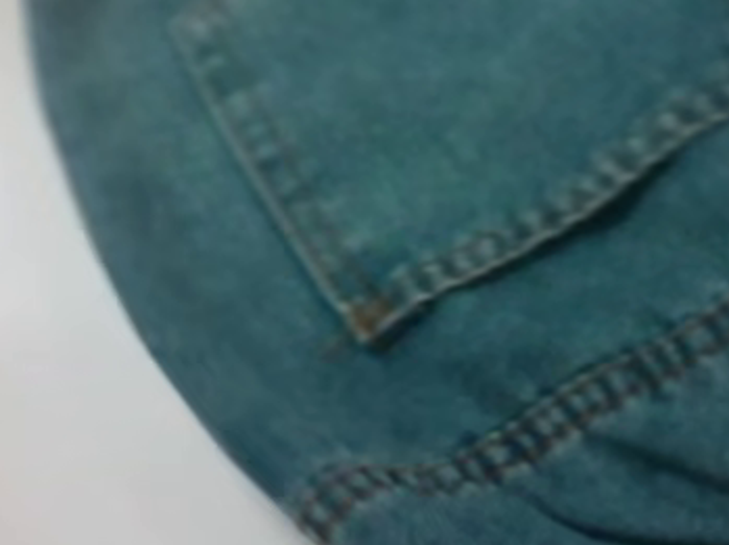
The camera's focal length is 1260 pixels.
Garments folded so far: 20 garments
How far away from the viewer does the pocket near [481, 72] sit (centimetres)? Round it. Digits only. 30
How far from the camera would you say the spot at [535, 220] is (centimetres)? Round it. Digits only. 27
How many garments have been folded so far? 20 garments
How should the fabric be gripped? Pinch a fold of the cloth firmly and lift slowly so it doesn't slip or bunch up.
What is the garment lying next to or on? A plain whitish surface
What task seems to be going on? It looks like a garment is being handled or inspected up close, though the exact task isn't clear.
